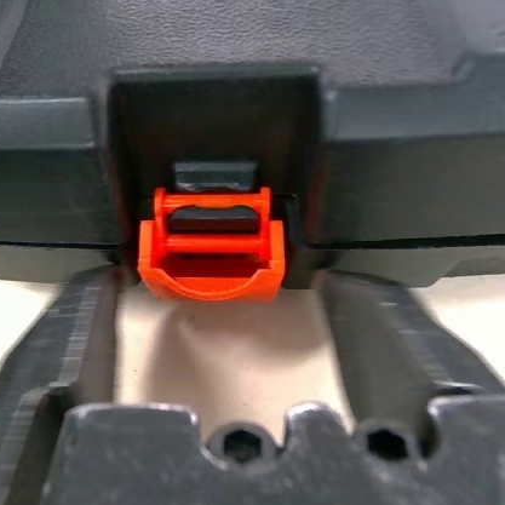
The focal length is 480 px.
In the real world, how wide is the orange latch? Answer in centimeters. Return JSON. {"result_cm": 2.7}
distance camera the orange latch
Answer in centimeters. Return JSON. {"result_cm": 9.1}
